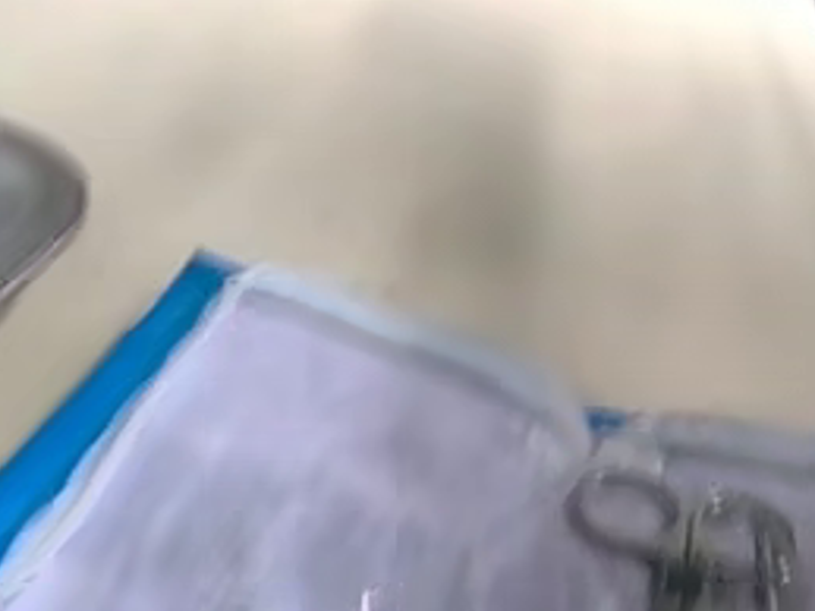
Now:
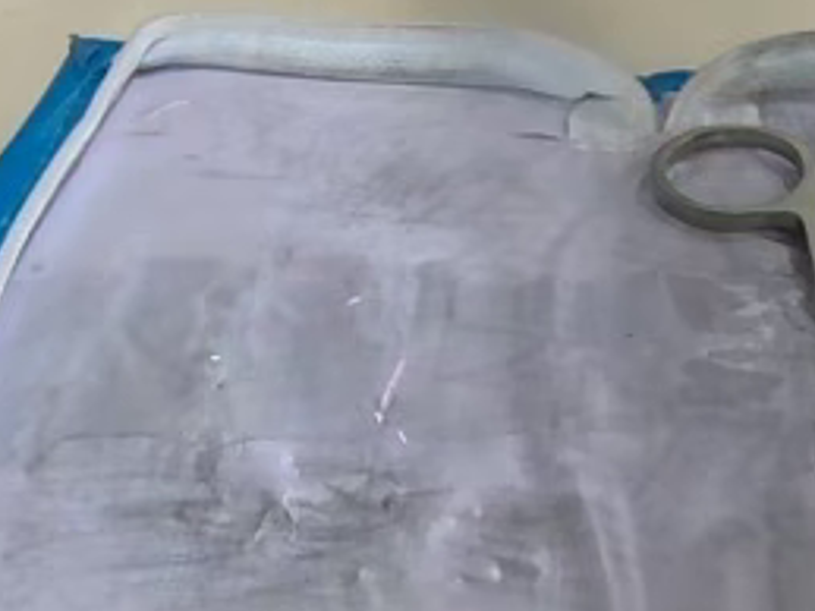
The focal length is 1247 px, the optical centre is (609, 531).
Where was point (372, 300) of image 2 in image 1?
[368, 531]
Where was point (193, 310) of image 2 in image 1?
[247, 499]
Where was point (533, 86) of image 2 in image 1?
[515, 392]
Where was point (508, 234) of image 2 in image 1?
[468, 508]
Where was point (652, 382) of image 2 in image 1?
out of view
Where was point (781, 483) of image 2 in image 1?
out of view
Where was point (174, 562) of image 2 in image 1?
out of view
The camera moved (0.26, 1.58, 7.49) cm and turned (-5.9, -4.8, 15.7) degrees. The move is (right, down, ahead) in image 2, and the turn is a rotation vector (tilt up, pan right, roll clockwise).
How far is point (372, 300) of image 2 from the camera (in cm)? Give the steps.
Match in image 1: (368, 531)
Lens distortion: small
Corrected for the turn = (368, 531) rotated by (5.9, 4.8, -15.7) degrees = (465, 455)
Disparity in y = 455 - 300 = 155 px
Pixels from centre = 455 - 531 = -76 px
Depth = (focal length × move down - pixels from centre × move ahead) / disparity = (1247 × 1.58 - (-76) × 7.49) / 155 = (1970.26 - (-569.24)) / 155 = 2539.5 / 155 = 16.4 cm
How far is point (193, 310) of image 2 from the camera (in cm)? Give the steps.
Match in image 1: (247, 499)
Lens distortion: small
Corrected for the turn = (247, 499) rotated by (5.9, 4.8, -15.7) degrees = (343, 457)
Disparity in x = 343 - 193 = 150 px
Pixels from centre = 343 - 609 = -266 px
Depth = (focal length × move right - pixels from centre × move ahead) / disparity = (1247 × 0.26 - (-266) × 7.49) / 150 = (324.22 - (-1992.34)) / 150 = 2316.56 / 150 = 15.4 cm
